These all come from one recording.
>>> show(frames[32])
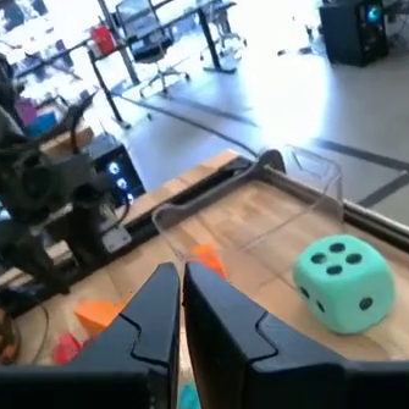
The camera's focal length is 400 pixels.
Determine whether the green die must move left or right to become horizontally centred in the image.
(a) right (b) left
b
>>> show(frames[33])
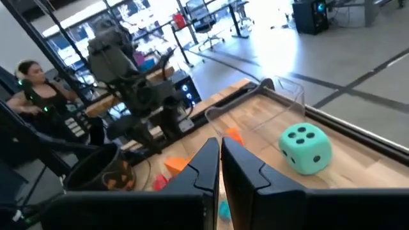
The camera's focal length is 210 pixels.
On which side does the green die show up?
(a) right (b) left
a
